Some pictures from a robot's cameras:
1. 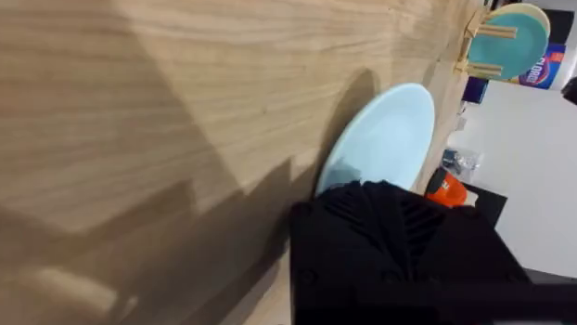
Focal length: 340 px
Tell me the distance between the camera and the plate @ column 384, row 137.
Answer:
about 20.8 centimetres
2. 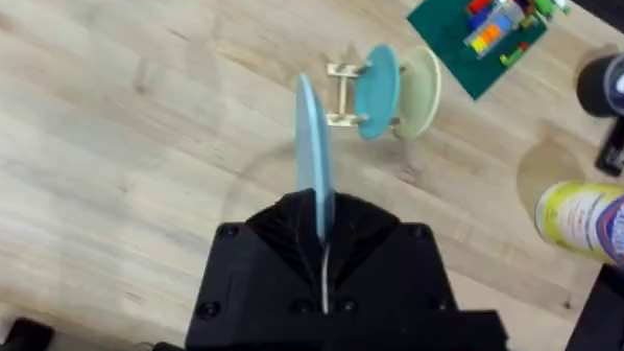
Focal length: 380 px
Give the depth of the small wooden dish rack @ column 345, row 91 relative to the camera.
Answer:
about 52.1 centimetres
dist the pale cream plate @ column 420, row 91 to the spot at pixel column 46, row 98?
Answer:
about 46.2 centimetres
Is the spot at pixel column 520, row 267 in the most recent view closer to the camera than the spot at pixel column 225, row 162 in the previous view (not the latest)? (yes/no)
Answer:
no
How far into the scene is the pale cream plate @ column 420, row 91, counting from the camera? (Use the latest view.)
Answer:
about 46.3 centimetres
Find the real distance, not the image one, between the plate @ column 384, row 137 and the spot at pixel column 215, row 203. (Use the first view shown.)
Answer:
about 13.2 centimetres
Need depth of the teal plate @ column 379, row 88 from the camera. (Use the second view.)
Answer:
about 45.7 centimetres
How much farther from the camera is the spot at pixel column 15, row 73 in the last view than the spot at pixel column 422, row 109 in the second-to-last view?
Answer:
26.1 centimetres
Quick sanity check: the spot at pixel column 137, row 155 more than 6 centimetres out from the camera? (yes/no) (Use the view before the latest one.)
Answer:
yes
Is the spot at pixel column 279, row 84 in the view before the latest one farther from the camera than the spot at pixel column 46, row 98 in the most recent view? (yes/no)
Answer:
no
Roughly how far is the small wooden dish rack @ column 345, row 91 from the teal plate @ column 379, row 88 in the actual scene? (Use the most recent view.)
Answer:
about 7.4 centimetres
